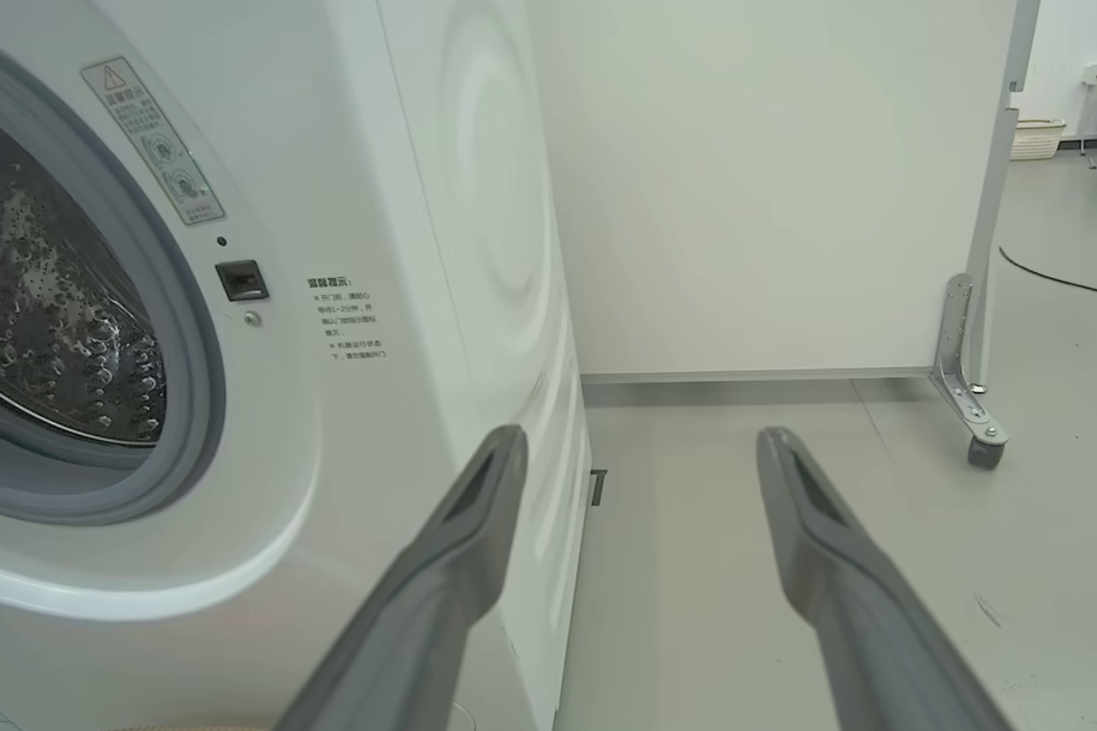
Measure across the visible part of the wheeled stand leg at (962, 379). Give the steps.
Actual span ≈ 24.4 cm
Opposite edges: (945, 300), (981, 467)
Apparent span = √((981 - 945)² + (467 - 300)²) = 171 px
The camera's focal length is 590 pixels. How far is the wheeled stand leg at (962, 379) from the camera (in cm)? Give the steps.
Distance from the camera = focal length · actual span / apparent span = 590 · 24.4 / 171 = 84.2 cm
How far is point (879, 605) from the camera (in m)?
0.070
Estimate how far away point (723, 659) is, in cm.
59.4
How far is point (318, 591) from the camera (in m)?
0.389
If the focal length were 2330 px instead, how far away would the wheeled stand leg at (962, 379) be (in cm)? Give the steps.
Distance from the camera = focal length · actual span / apparent span = 2330 · 24.4 / 171 = 332.5 cm
